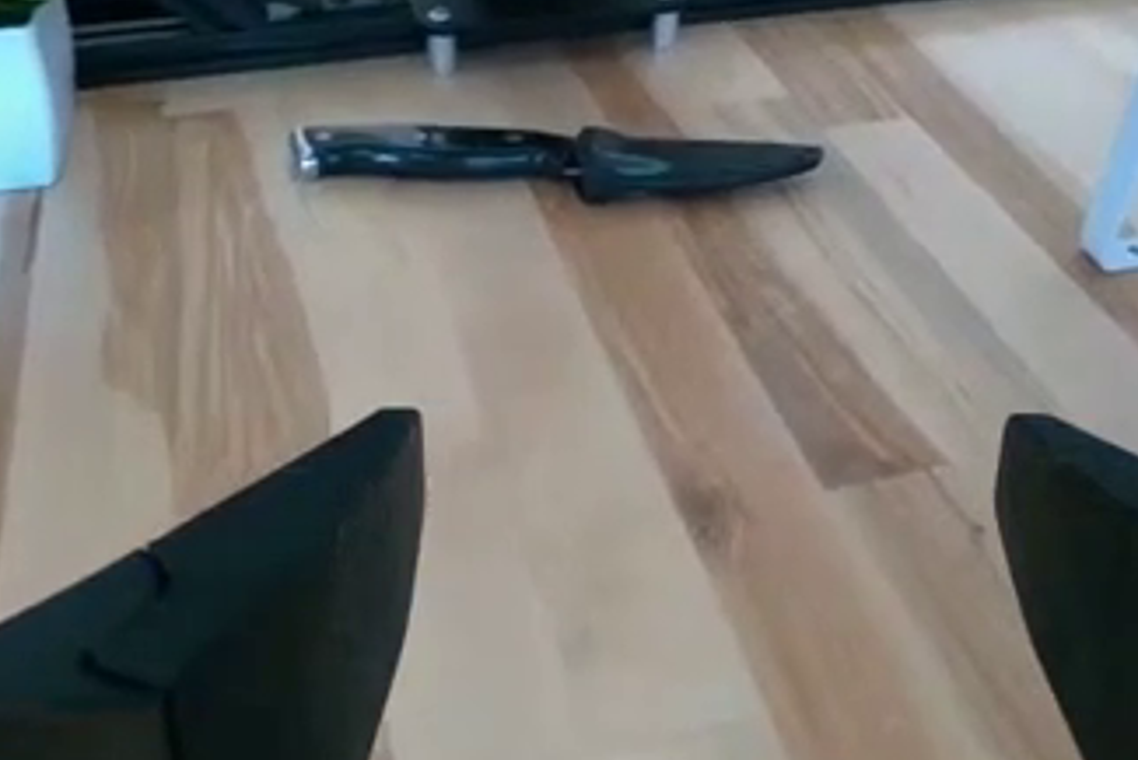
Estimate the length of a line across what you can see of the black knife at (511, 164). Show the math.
Real size ≈ 20.0 cm
Endpoints: (295, 164), (817, 164)
Size in the image = 817 - 295 = 522 px
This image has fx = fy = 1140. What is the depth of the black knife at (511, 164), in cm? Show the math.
Distance = focal length · real size / size in the image = 1140 · 20.0 / 522 = 43.7 cm
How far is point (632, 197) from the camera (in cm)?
43.6
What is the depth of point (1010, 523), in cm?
10.4
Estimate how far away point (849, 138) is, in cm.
48.0
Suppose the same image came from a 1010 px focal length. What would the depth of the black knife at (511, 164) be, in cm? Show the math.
Distance = focal length · real size / size in the image = 1010 · 20.0 / 522 = 38.7 cm
